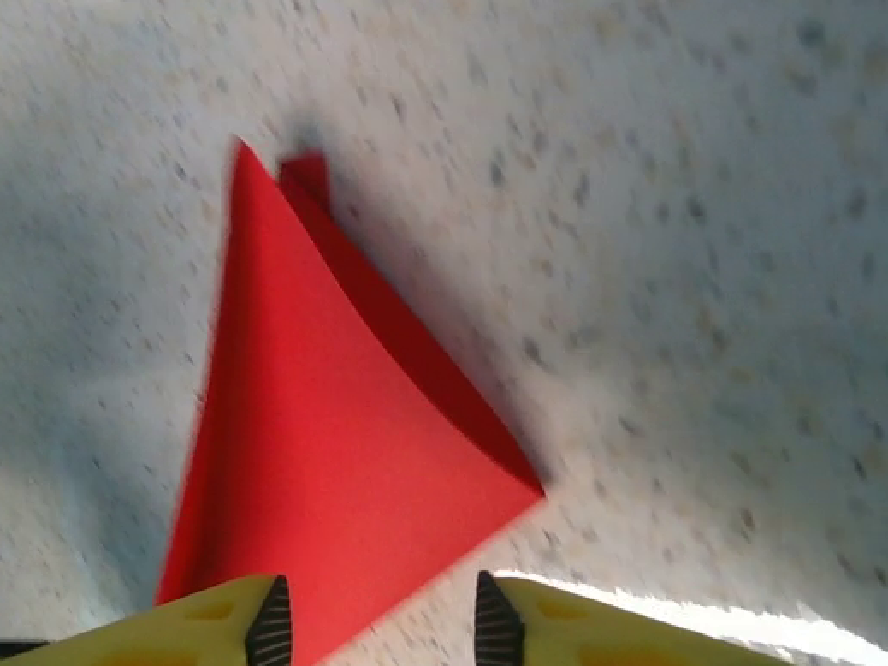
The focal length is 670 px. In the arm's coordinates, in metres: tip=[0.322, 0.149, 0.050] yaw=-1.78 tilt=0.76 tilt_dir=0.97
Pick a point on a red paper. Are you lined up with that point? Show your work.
Red paper: pixel (355, 464)
Going straight down, the gripper lands at: (532, 514)
Error right in the image ≈ -0.043 m
Error up in the image ≈ 0.000 m
Image right, in the arm's axes = (cos(yaw), sin(yaw)) = (cos(-1.78), sin(-1.78)) = (-0.208, -0.978)
Image up, in the arm's axes = (-sin(yaw), cos(yaw)) = (0.978, -0.208)
Move = error right × image right + error up × image up = -0.043 × (-0.208, -0.978) + 0.000 × (0.978, -0.208) = (0.009, 0.042) m
Goal = tip + move = (0.322, 0.149) + (0.009, 0.042) = (0.331, 0.191) m
Length of the move = √(0.009² + 0.042²) = 0.043 m
Lined up (within 0.02 m)? 0.043 ≥ 0.02, so no
